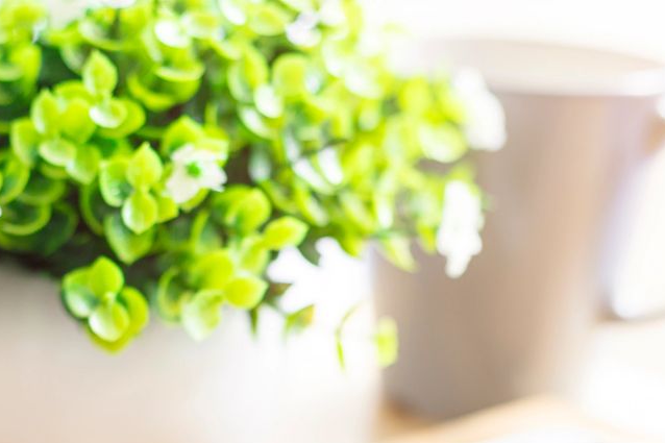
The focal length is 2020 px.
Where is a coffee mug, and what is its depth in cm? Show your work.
Location: (541, 229)
Edge pixels: (440, 415), (634, 58)
Span in pixels = √((634 − 440)² + (415 − 58)²) = 406 px
Actual span ≈ 10.9 cm
Distance = focal length × actual span / span in pixels = 2020 × 10.9 / 406 = 54.2 cm
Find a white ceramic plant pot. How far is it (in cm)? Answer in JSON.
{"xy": [149, 396], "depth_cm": 47.4}
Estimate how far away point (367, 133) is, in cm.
48.3
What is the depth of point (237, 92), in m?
0.452
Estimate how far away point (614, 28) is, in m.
0.611
